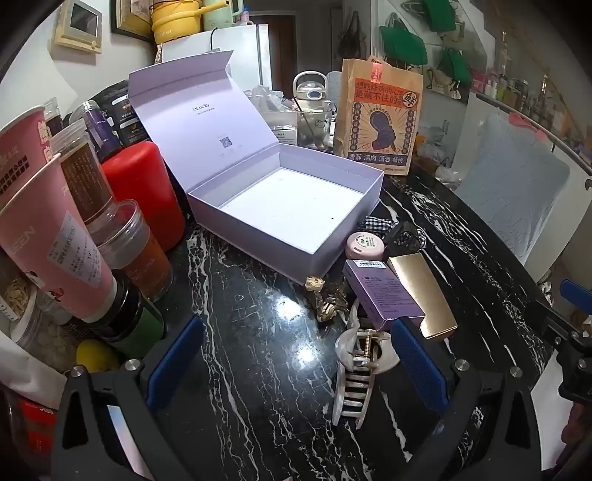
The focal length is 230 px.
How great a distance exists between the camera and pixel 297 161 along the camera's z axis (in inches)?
16.88

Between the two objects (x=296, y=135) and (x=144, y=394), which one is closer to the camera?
(x=144, y=394)

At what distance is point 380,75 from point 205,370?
1.643ft

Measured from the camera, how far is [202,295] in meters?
0.255

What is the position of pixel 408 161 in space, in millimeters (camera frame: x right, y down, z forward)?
(244, -191, 418)

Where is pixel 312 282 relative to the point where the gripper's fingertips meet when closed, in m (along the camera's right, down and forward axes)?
(0.018, -0.003, 0.096)

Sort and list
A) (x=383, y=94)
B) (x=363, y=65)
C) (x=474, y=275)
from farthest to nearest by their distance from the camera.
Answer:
(x=383, y=94) > (x=363, y=65) > (x=474, y=275)

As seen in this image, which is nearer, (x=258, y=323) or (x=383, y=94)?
(x=258, y=323)

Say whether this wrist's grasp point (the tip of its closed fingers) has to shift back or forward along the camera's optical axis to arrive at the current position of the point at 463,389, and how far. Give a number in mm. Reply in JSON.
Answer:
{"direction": "back", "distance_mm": 83}

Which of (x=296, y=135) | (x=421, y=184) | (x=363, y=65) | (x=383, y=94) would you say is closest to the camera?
(x=363, y=65)

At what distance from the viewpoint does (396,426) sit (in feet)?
0.481

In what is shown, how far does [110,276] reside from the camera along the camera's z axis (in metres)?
0.159

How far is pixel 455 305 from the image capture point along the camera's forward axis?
0.229 m

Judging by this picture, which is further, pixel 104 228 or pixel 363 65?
pixel 363 65

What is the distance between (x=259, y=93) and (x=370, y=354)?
58.6 cm

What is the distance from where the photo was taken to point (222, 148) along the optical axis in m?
0.348

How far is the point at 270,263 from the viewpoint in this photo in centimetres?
27.9

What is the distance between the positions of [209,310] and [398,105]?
45.8 cm

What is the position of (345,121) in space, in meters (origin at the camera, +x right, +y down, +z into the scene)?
(0.094, -0.244, 0.373)

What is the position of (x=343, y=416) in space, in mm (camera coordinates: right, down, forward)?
(43, 149, 161)

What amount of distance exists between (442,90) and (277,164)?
8.108ft

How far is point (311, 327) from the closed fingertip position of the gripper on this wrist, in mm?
108

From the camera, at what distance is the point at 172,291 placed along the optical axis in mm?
258

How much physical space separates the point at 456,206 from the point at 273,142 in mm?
393

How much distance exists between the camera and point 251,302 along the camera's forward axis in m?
0.249

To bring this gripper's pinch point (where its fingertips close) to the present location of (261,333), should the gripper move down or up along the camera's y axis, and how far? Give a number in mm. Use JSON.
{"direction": "down", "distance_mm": 51}

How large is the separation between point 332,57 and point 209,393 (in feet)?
11.386
